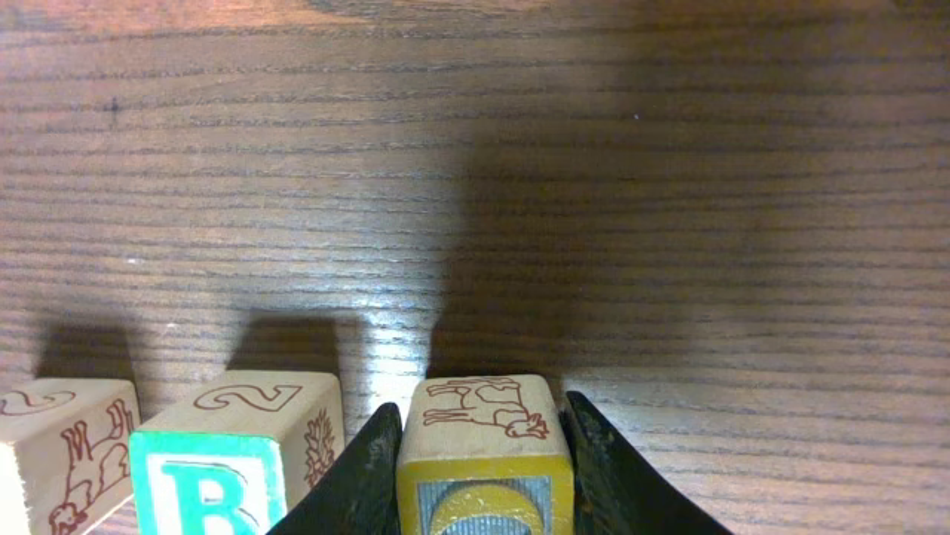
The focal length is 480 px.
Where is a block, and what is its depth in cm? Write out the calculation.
Position in the image: (483, 467)
Edges: (400, 454), (569, 454)
Size in pixels = 569 − 400 = 169 px
True size ≈ 2.9 cm
Depth = focal length × true size ÷ size in pixels = 480 × 2.9 ÷ 169 = 8.2 cm
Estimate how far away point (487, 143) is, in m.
0.103
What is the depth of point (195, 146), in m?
0.110
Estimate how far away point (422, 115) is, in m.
0.103
